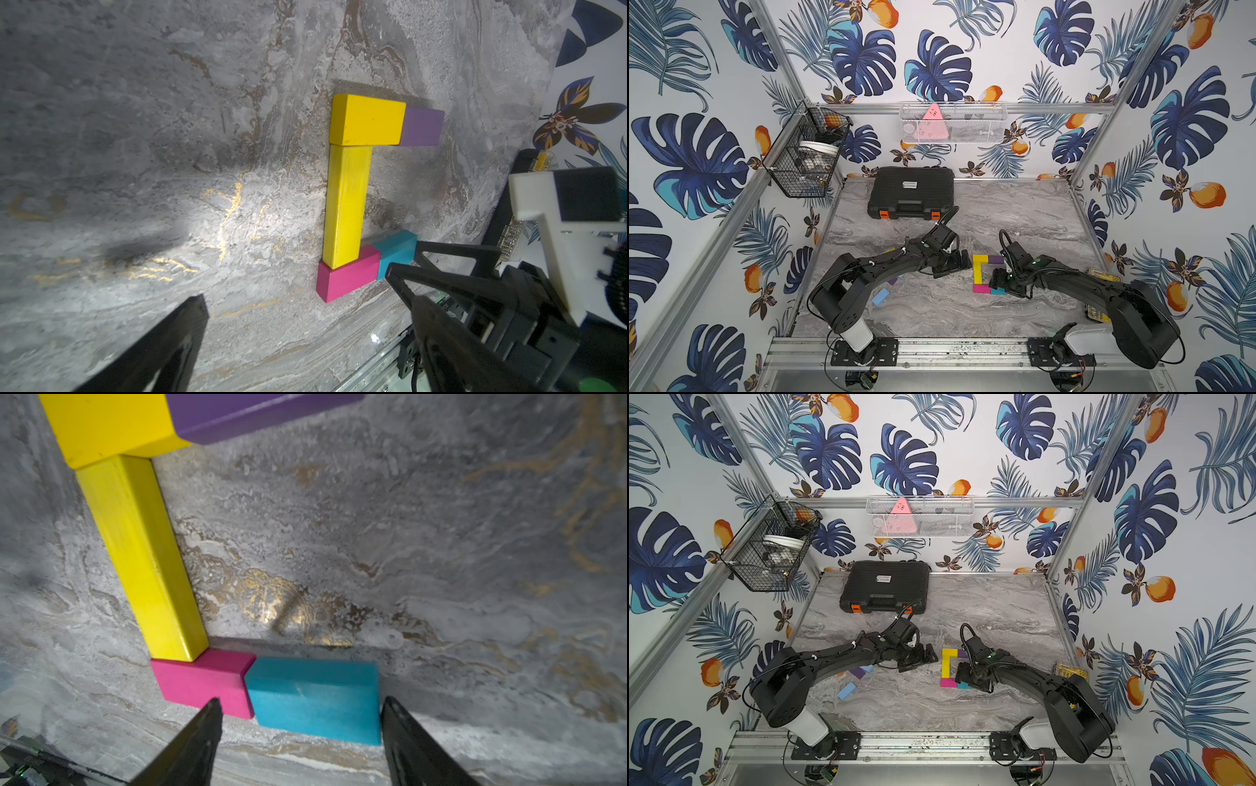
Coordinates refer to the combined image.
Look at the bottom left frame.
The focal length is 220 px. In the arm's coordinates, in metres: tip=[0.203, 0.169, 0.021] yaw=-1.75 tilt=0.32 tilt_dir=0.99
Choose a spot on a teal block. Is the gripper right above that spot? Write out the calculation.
Teal block: pixel (312, 695)
Spot straight below the gripper: (306, 707)
Gap right in the picture: about 0.002 m
Gap up in the picture: about 0.006 m
Picture right, in the arm's axes = (cos(yaw), sin(yaw)) = (cos(-1.75), sin(-1.75)) = (-0.178, -0.984)
Picture up, in the arm's axes = (-sin(yaw), cos(yaw)) = (0.984, -0.178)
Move = gap right * picture right + gap up * picture up = 0.002 * (-0.178, -0.984) + 0.006 * (0.984, -0.178) = (0.006, -0.003) m
Goal = tip + move = (0.203, 0.169) + (0.006, -0.003) = (0.209, 0.166) m
Length of the move = sqrt(0.006^2 + (-0.003)^2) = 0.007 m
Lined up (within 0.02 m)? 0.007 < 0.02, so yes
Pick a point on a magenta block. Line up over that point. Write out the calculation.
Magenta block: pixel (203, 681)
Spot straight below the gripper: (306, 707)
Gap right in the picture: about -0.056 m
Gap up in the picture: about -0.003 m
Picture right, in the arm's axes = (cos(yaw), sin(yaw)) = (cos(-1.75), sin(-1.75)) = (-0.178, -0.984)
Picture up, in the arm's axes = (-sin(yaw), cos(yaw)) = (0.984, -0.178)
Move = gap right * picture right + gap up * picture up = -0.056 * (-0.178, -0.984) + (-0.003) * (0.984, -0.178) = (0.007, 0.056) m
Goal = tip + move = (0.203, 0.169) + (0.007, 0.056) = (0.210, 0.225) m
Length of the move = sqrt(0.007^2 + 0.056^2) = 0.056 m
Lined up before moving (within 0.02 m)? 0.056 >= 0.02, so no
